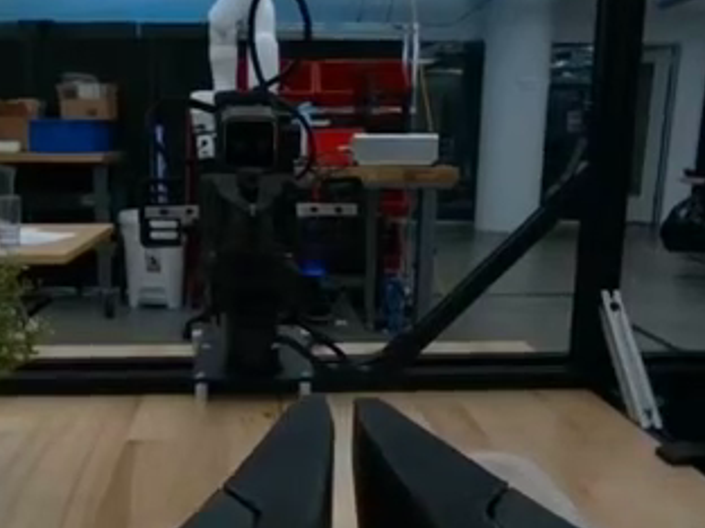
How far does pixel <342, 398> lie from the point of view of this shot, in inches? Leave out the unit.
29.9
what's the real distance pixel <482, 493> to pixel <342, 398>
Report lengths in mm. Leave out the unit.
696
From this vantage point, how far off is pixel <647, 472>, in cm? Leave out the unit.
61.4
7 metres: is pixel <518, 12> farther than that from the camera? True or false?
False.
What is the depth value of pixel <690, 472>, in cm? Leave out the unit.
61.8
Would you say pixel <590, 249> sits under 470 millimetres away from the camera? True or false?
False.
